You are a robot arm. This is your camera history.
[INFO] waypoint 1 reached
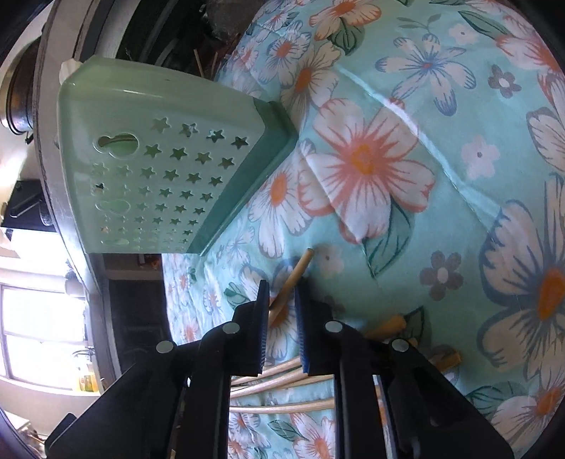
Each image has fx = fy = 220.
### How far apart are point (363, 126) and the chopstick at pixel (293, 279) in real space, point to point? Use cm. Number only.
8.0

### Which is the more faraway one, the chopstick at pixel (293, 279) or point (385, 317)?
chopstick at pixel (293, 279)

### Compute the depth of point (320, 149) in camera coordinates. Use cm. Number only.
10.3

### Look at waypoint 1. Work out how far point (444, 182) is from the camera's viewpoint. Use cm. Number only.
6.4

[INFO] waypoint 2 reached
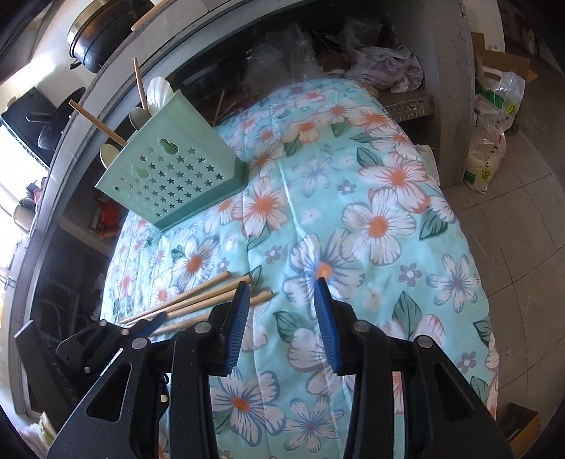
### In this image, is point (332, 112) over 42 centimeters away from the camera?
no

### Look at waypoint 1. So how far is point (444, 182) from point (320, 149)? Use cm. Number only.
6.1

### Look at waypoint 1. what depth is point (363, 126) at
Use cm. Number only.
8.6

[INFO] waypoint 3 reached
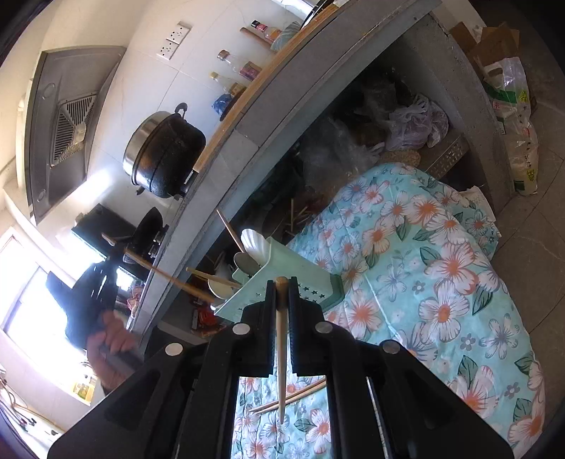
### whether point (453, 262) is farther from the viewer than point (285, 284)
yes

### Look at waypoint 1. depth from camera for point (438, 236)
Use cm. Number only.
6.5

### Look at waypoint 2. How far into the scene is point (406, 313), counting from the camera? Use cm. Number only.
12.6

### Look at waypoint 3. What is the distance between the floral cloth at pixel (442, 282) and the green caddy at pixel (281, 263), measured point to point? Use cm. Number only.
20.7

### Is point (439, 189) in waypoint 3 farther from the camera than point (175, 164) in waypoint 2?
yes

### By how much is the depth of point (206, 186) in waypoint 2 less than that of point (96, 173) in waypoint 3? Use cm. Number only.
69.1

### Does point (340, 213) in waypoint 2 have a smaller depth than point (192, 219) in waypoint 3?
yes

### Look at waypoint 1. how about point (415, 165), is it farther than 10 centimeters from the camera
no

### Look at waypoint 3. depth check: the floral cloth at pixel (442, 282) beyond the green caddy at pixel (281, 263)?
no

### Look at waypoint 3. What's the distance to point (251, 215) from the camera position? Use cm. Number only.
96.6

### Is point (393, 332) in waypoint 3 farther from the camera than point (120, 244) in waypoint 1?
yes

